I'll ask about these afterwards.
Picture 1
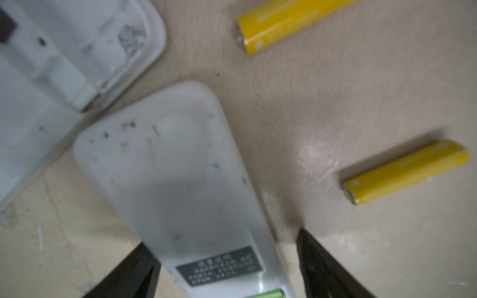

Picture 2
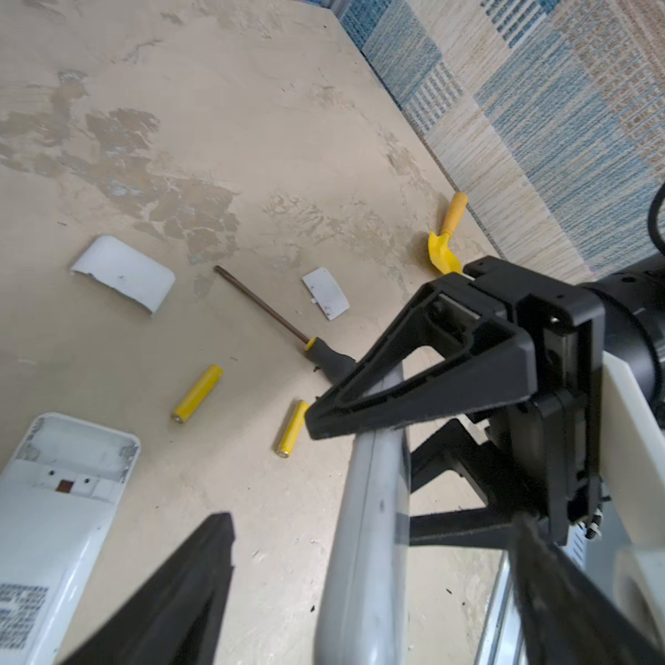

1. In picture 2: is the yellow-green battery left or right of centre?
Left
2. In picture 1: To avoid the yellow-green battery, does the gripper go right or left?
Left
